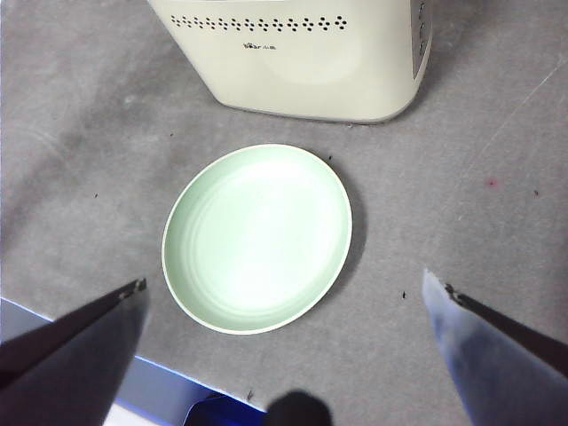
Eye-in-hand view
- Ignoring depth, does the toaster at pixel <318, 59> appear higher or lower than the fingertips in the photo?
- higher
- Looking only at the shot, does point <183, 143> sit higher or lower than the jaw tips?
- higher
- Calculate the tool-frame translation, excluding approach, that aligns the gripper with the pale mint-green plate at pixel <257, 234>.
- left 3.4 centimeters; down 10.1 centimeters
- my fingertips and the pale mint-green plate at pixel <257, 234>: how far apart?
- approximately 28.5 centimeters
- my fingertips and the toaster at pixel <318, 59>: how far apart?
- approximately 26.8 centimeters
